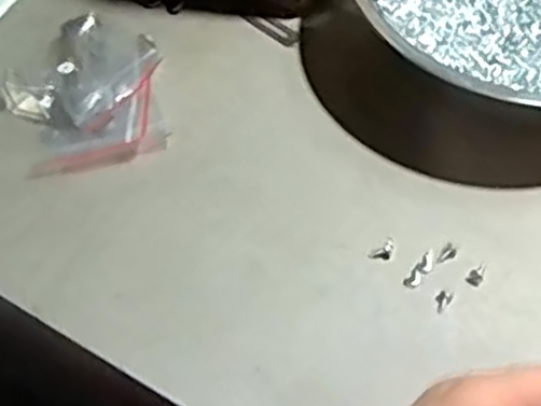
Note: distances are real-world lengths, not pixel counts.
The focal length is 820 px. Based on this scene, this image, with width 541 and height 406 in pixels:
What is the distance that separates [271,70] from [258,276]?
6.15 inches

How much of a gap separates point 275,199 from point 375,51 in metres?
0.141

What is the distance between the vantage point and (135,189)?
1.629ft

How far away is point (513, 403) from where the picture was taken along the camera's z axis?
1.094ft

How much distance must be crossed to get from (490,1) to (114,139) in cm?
27.6

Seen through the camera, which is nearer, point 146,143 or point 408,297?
point 408,297

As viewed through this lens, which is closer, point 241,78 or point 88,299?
point 88,299

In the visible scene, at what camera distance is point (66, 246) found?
47.7 cm

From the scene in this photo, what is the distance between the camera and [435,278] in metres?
0.461

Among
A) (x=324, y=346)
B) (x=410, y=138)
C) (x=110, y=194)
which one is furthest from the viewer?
(x=410, y=138)

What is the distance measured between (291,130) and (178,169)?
0.076 meters

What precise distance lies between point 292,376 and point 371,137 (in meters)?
0.191

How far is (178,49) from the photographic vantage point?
55.3 cm

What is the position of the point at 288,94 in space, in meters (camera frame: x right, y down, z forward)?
(0.012, -0.072, 0.543)

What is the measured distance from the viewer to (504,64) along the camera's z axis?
0.533 m

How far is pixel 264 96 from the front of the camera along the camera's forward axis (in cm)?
53.9

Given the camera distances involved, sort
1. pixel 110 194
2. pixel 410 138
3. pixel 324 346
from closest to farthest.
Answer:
pixel 324 346 → pixel 110 194 → pixel 410 138

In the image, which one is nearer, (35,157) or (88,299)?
(88,299)

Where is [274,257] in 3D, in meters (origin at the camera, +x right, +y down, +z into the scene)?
(0.003, 0.031, 0.472)

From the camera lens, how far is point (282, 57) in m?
0.562

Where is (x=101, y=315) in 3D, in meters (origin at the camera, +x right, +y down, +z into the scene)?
(-0.089, 0.060, 0.456)

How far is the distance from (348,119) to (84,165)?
17.7 cm

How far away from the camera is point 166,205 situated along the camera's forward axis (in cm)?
49.1
